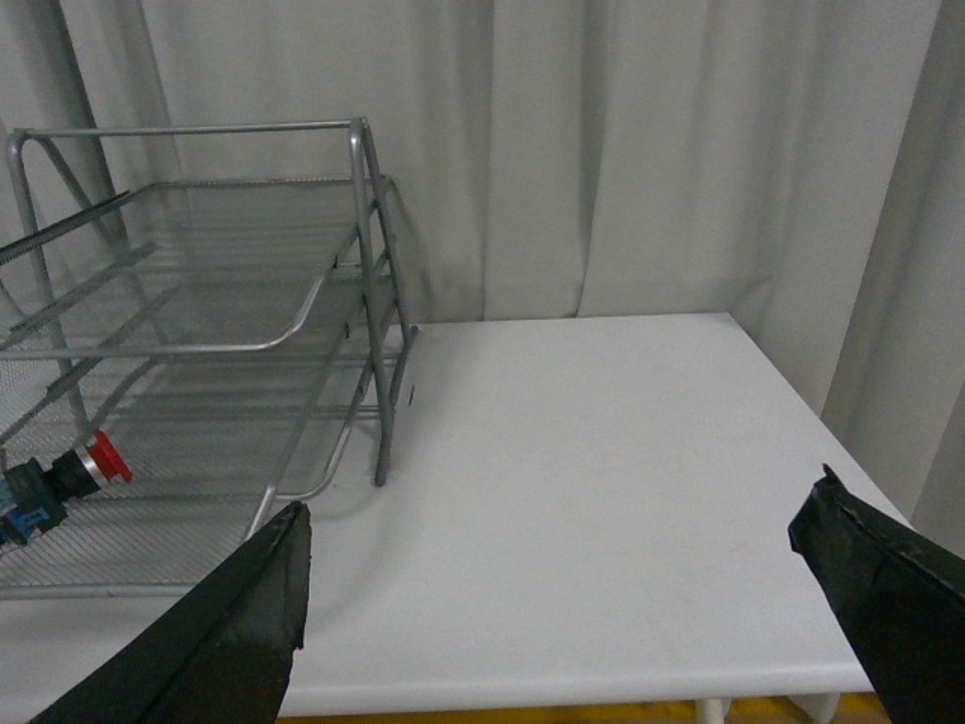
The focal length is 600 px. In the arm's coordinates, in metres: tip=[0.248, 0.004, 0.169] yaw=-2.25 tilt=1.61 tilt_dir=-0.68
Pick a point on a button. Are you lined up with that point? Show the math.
Button: pixel (61, 475)
Spot straight below the gripper: below the image
Offset right in the image: about -0.262 m
Offset up in the image: about 0.201 m
Image right, in the arm's axes = (cos(yaw), sin(yaw)) = (cos(-2.25), sin(-2.25)) = (-0.628, -0.778)
Image up, in the arm's axes = (-sin(yaw), cos(yaw)) = (0.778, -0.628)
Move = offset right * image right + offset up * image up = -0.262 * (-0.628, -0.778) + 0.201 * (0.778, -0.628) = (0.321, 0.078) m
Target = tip + move = (0.248, 0.004) + (0.321, 0.078) = (0.569, 0.082) m
Distance to move = sqrt(0.321^2 + 0.078^2) = 0.330 m
Lined up (within 0.02 m)? 0.330 >= 0.02, so no
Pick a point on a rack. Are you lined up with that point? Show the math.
Rack: pixel (370, 302)
Spot straight below the gripper: below the image
Offset right in the image: about -0.107 m
Offset up in the image: about 0.389 m
Image right, in the arm's axes = (cos(yaw), sin(yaw)) = (cos(-2.25), sin(-2.25)) = (-0.628, -0.778)
Image up, in the arm's axes = (-sin(yaw), cos(yaw)) = (0.778, -0.628)
Move = offset right * image right + offset up * image up = -0.107 * (-0.628, -0.778) + 0.389 * (0.778, -0.628) = (0.370, -0.161) m
Target = tip + move = (0.248, 0.004) + (0.370, -0.161) = (0.618, -0.157) m
Distance to move = sqrt(0.370^2 + (-0.161)^2) = 0.404 m
Lined up (within 0.02 m)? 0.404 >= 0.02, so no
